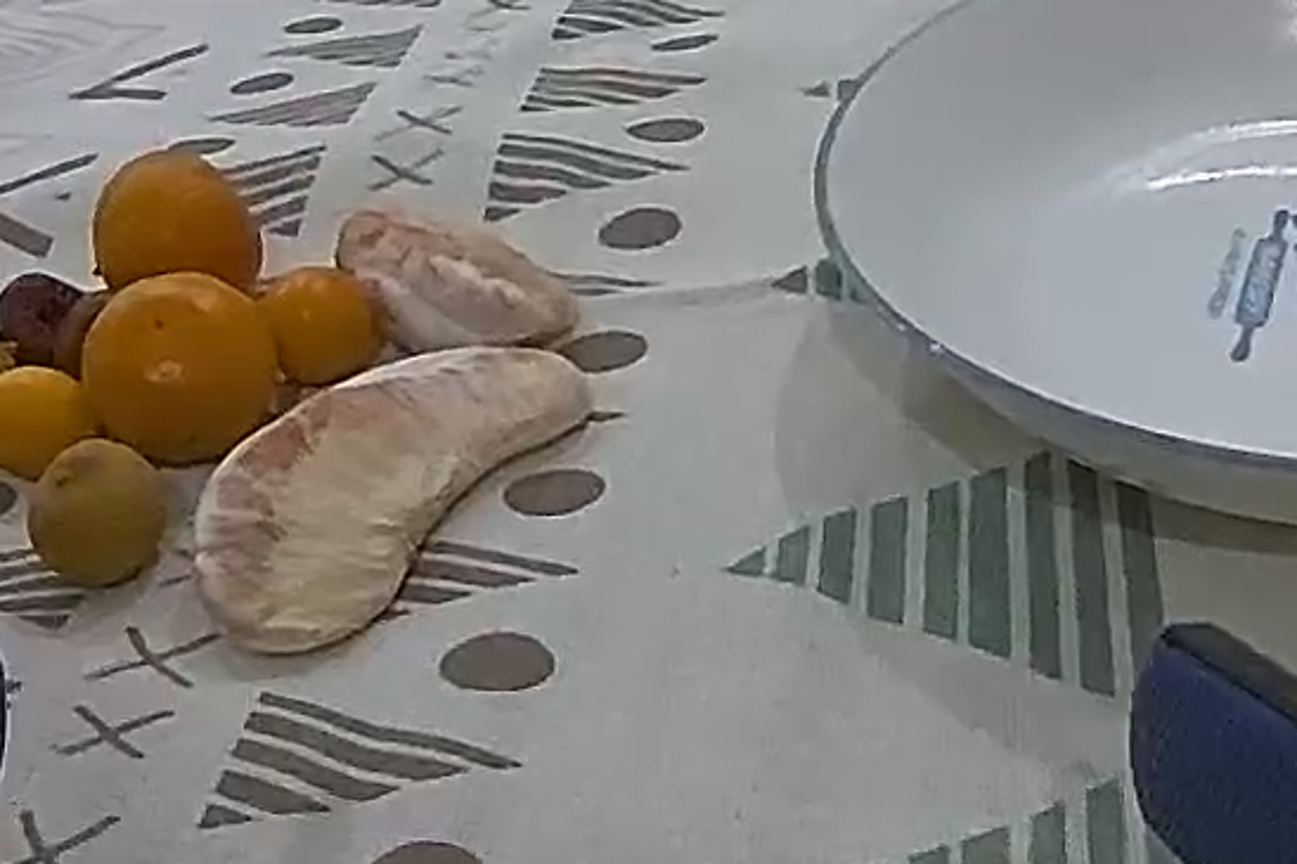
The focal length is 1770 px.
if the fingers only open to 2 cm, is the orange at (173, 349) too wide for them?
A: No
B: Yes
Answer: B
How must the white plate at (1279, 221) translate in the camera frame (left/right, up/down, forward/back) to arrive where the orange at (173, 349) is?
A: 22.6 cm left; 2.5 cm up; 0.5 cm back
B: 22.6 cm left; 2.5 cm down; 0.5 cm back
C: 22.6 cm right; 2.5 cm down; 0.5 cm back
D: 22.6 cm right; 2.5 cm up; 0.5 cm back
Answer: B
